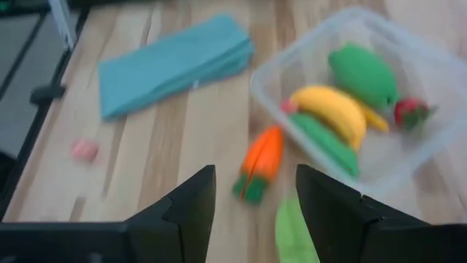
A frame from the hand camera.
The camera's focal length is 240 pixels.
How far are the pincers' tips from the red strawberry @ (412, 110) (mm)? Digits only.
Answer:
231
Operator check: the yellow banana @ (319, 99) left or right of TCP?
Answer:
right
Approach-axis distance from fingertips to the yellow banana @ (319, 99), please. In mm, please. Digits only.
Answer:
173
